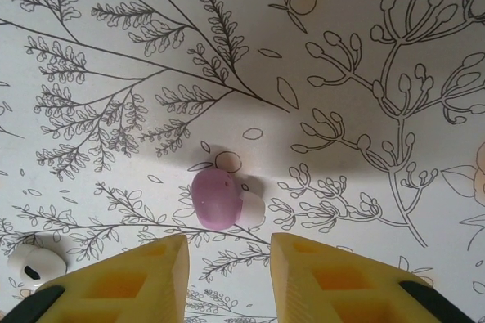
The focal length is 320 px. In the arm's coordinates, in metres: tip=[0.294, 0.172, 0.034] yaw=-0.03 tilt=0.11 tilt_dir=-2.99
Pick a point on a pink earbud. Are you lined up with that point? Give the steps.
Pink earbud: pixel (213, 196)
Where the gripper would land: (233, 215)
Offset right in the image: about -0.006 m
Offset up in the image: about 0.007 m
Image right, in the arm's axes = (cos(yaw), sin(yaw)) = (cos(-0.03), sin(-0.03)) = (1.000, -0.030)
Image up, in the arm's axes = (-sin(yaw), cos(yaw)) = (0.030, 1.000)
Move = offset right * image right + offset up * image up = -0.006 * (1.000, -0.030) + 0.007 * (0.030, 1.000) = (-0.006, 0.007) m
New position = tip + move = (0.294, 0.172) + (-0.006, 0.007) = (0.288, 0.179) m
Distance to move = sqrt((-0.006)^2 + 0.007^2) = 0.009 m
Lined up (within 0.02 m)? 0.009 < 0.02, so yes
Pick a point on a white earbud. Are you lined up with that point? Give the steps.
White earbud: pixel (37, 264)
Where the gripper would land: (233, 215)
Offset right in the image: about -0.082 m
Offset up in the image: about -0.034 m
Image right, in the arm's axes = (cos(yaw), sin(yaw)) = (cos(-0.03), sin(-0.03)) = (1.000, -0.030)
Image up, in the arm's axes = (-sin(yaw), cos(yaw)) = (0.030, 1.000)
Move = offset right * image right + offset up * image up = -0.082 * (1.000, -0.030) + (-0.034) * (0.030, 1.000) = (-0.083, -0.032) m
New position = tip + move = (0.294, 0.172) + (-0.083, -0.032) = (0.211, 0.140) m
Distance to move = sqrt((-0.083)^2 + (-0.032)^2) = 0.089 m
Lined up (within 0.02 m)? 0.089 >= 0.02, so no
